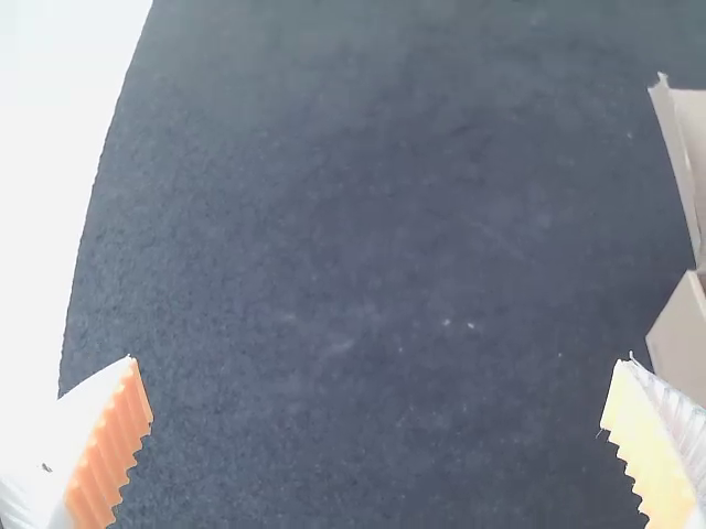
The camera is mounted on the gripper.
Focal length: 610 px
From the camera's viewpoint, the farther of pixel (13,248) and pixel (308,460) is pixel (13,248).
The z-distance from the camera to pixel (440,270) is 42.6 centimetres.
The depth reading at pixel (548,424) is 35.7 centimetres.
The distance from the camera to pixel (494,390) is 37.3 centimetres.
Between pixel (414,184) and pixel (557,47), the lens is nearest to pixel (414,184).
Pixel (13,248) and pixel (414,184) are 37.7 centimetres apart.
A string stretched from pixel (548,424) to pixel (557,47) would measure 40.6 centimetres.
